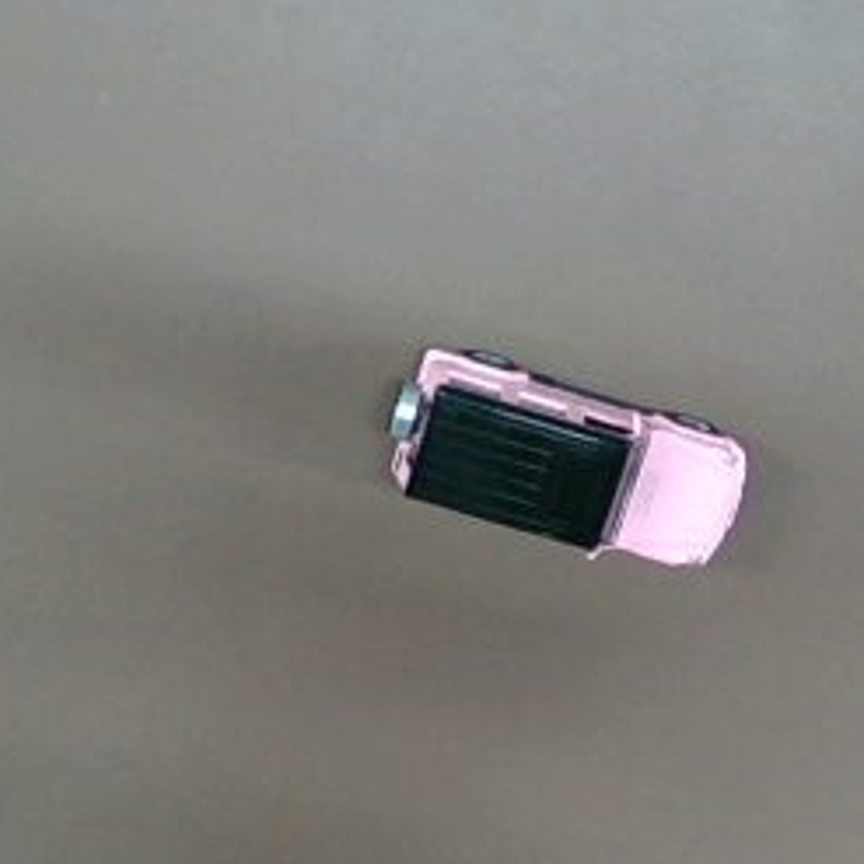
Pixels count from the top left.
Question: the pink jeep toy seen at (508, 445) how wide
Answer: Looks like 5.1 centimetres.

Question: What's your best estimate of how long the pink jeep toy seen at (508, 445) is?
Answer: It's 12.7 centimetres long.

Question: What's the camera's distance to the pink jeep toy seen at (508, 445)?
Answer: It's roughly 46.0 centimetres from the lens.

